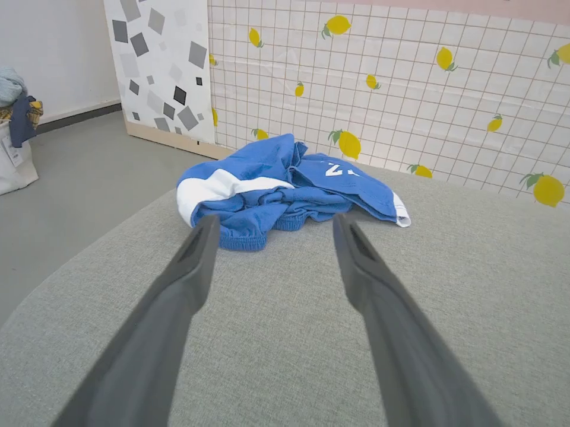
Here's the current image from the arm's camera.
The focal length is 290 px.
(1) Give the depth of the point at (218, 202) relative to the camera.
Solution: Roughly 0.294 meters.
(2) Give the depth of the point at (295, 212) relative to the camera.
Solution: Roughly 0.322 meters.
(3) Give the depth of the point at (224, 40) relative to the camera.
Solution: Roughly 0.981 meters.
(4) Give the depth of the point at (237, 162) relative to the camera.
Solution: Roughly 0.342 meters.
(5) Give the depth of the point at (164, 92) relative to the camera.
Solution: Roughly 1.194 meters.
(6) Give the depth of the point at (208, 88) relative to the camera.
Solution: Roughly 1.102 meters.
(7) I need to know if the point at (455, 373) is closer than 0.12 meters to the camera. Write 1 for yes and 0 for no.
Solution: 1
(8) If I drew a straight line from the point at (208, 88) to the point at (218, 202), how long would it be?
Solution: Close to 0.970 meters.
